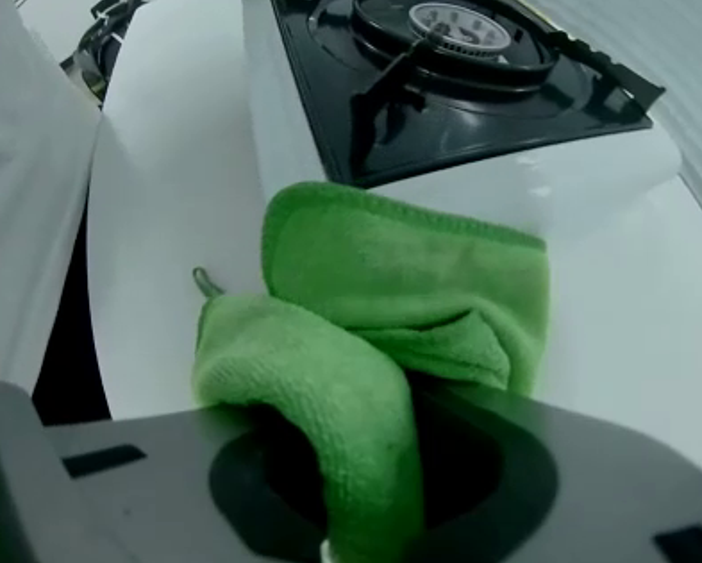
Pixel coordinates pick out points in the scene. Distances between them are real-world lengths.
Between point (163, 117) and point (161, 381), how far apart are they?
228mm

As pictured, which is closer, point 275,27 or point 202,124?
point 275,27

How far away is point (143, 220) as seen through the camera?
0.177 m

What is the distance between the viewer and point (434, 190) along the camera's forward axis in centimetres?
8.2

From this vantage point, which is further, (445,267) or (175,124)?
(175,124)

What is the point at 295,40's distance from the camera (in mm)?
106

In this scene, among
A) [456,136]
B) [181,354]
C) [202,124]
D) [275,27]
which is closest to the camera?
[456,136]

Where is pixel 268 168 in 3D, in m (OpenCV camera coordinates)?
(-0.029, -0.037, 0.085)

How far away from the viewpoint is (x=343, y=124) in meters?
0.087

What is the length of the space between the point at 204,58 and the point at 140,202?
193 millimetres

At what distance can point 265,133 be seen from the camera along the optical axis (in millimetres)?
89

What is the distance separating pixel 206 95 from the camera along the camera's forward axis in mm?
209

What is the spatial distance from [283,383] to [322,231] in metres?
0.050

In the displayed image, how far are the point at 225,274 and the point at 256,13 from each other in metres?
0.170

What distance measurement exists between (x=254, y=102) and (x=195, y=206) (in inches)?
4.40

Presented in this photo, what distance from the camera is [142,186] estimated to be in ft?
0.608

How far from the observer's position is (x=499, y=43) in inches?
4.24

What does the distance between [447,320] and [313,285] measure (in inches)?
1.97

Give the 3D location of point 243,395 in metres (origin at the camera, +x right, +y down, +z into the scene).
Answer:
(-0.034, 0.036, 0.082)

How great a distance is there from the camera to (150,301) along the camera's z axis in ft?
0.533

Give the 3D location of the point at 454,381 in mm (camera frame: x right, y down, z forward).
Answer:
(38, 38, 95)

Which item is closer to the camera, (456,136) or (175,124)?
(456,136)

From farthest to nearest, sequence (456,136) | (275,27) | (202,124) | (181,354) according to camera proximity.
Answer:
(202,124), (181,354), (275,27), (456,136)
